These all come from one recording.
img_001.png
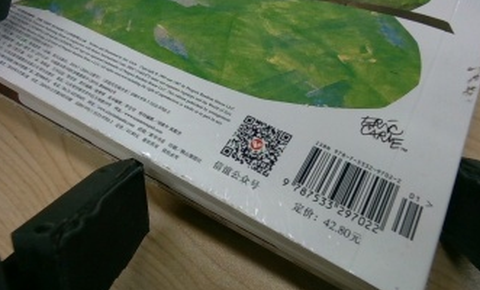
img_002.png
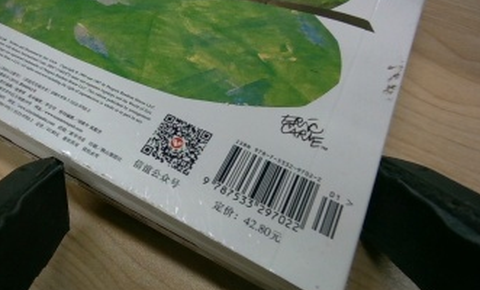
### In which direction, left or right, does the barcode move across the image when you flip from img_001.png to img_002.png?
left

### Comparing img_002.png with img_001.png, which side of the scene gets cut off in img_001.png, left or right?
right

